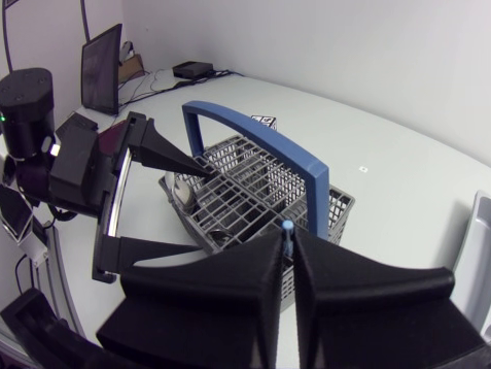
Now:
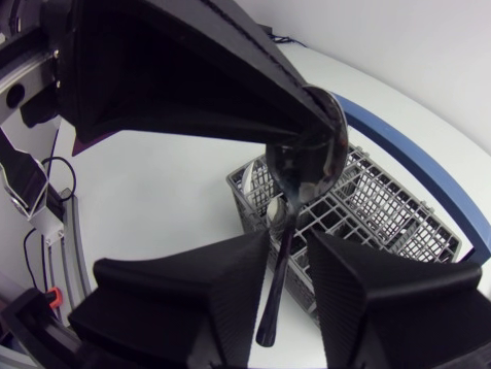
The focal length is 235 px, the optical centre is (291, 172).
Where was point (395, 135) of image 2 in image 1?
[236, 116]
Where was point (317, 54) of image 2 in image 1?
[253, 80]
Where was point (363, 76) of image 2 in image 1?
[294, 92]
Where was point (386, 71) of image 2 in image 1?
[314, 83]
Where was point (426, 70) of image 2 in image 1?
[347, 73]
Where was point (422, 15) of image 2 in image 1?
[335, 24]
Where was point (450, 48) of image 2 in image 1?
[364, 47]
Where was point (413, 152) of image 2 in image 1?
[245, 122]
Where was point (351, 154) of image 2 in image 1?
[251, 149]
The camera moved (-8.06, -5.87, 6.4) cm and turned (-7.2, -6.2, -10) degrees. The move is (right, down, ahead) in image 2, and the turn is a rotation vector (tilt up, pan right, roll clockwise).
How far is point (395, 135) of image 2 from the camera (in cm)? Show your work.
Match in image 1: (236, 116)
Lens distortion: too large to triangulate
Depth ~ 13.4 cm
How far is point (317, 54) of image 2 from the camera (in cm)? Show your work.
Match in image 1: (253, 80)
Lens distortion: too large to triangulate
Depth ~ 81.2 cm
